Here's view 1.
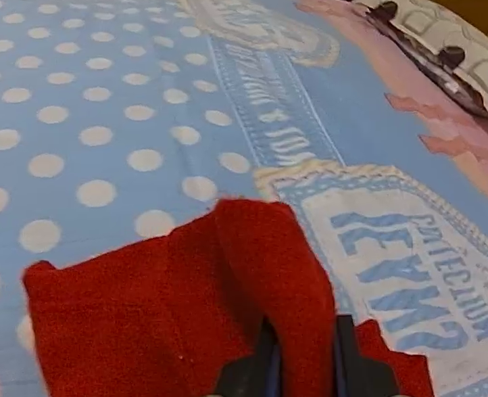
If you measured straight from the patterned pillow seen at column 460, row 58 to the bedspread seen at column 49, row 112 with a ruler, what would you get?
around 89.2cm
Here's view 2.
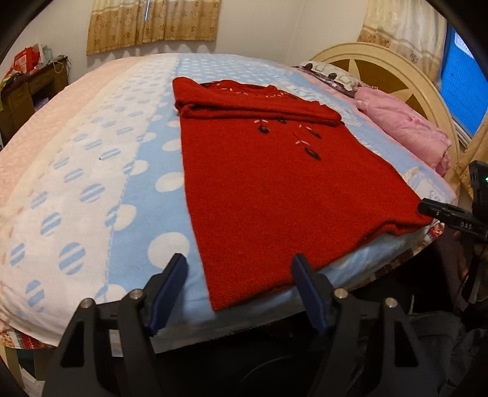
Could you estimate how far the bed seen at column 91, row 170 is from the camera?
around 16.7cm
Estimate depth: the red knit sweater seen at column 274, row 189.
around 17.0cm
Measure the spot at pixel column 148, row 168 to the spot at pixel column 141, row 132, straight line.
around 10.2cm
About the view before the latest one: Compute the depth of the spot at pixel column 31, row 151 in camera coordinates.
around 32.7cm
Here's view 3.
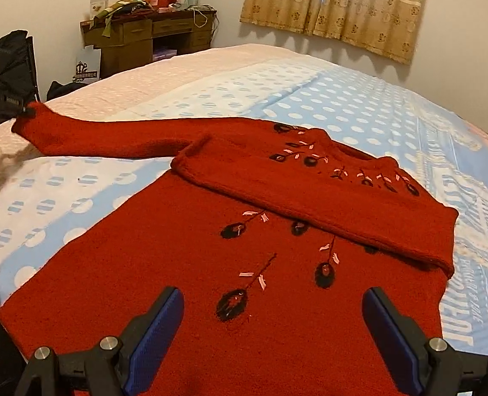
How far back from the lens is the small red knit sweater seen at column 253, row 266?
around 22.5cm
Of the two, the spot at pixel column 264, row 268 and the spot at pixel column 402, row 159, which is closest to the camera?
the spot at pixel column 264, row 268
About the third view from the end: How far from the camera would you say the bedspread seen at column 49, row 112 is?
around 36.9cm
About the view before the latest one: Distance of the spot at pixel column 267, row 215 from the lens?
around 14.6cm
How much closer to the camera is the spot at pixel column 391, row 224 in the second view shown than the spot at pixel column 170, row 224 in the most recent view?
11.7cm
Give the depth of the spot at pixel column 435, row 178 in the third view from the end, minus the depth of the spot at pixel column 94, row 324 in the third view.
37.8cm
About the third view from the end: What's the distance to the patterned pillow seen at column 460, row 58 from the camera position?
around 85.6cm
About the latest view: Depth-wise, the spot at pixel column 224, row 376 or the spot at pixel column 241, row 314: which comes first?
the spot at pixel column 224, row 376
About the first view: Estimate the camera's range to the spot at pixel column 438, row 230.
around 44.4cm
